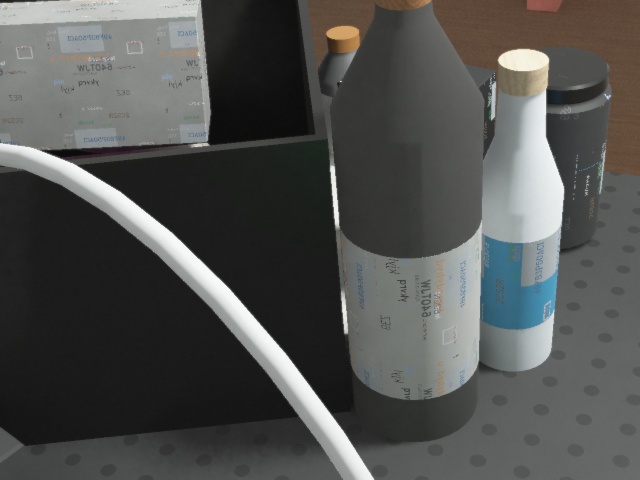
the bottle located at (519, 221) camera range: 623 mm.
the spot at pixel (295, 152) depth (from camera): 556 mm.
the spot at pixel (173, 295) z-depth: 610 mm.
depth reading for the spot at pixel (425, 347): 603 mm.
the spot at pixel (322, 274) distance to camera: 609 mm.
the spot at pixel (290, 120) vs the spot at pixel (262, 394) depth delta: 323 mm.
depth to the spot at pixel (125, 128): 753 mm.
